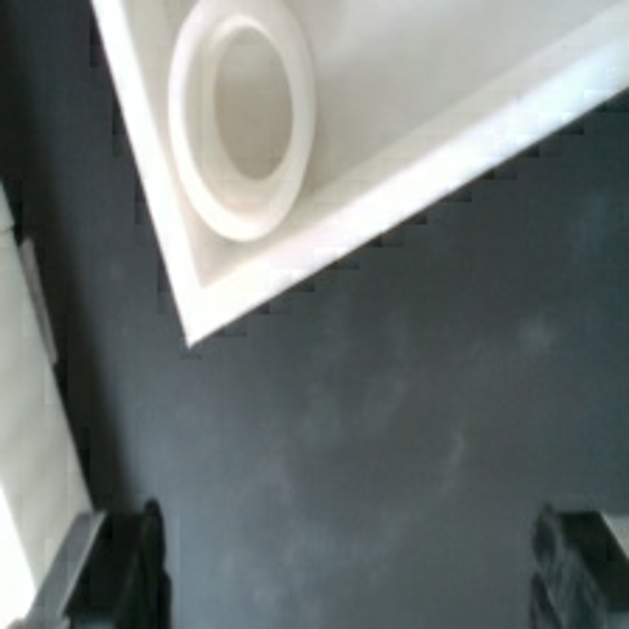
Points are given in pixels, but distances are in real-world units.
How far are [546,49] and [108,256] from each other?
133mm

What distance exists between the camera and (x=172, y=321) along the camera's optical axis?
144 millimetres

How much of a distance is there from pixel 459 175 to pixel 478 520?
8.0 centimetres

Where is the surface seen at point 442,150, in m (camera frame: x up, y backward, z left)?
(0.020, -0.097, -0.027)

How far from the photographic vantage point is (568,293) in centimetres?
13.2

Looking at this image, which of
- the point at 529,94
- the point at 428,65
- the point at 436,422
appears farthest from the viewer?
the point at 436,422

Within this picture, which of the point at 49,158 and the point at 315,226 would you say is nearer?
the point at 315,226

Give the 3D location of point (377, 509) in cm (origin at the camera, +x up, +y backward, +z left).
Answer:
(-3.9, -15.2, -2.0)

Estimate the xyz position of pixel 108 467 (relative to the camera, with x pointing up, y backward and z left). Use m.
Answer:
(-0.031, -0.157, 0.074)

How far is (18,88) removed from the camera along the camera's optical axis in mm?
133

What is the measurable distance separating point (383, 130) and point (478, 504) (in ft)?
0.25

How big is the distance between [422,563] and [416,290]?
5.7 centimetres

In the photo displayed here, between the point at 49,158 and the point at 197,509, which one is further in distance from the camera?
the point at 197,509

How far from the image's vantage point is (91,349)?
148 millimetres

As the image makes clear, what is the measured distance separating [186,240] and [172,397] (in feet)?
0.17

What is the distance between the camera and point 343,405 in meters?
0.15

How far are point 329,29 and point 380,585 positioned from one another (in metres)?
0.11

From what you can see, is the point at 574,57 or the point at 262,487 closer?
the point at 574,57

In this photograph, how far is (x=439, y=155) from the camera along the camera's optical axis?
0.10 metres

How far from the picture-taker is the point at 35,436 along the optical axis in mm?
138

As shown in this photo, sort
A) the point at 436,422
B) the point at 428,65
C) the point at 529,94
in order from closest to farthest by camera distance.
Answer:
1. the point at 529,94
2. the point at 428,65
3. the point at 436,422

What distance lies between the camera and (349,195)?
0.344 ft

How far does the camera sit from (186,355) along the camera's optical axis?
14.7 centimetres
